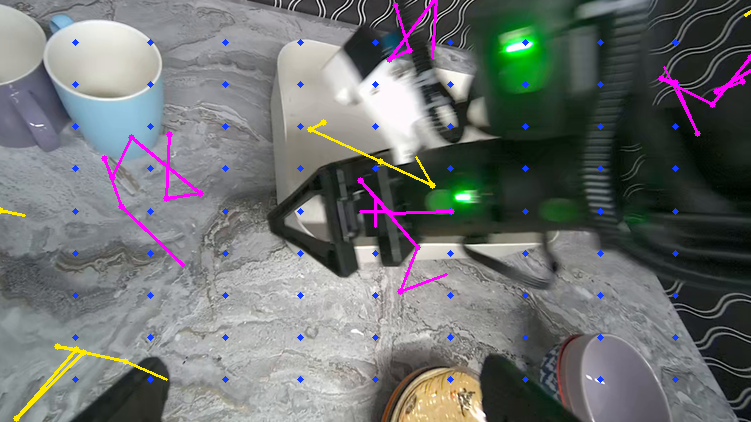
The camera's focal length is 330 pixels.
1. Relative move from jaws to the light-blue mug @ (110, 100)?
16.6 cm left, 2.9 cm up and 20.2 cm forward in the hand's frame.
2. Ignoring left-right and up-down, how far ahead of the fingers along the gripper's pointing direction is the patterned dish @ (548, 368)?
I'd say 17.7 cm.
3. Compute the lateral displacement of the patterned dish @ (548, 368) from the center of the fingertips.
Something like 24.7 cm right.
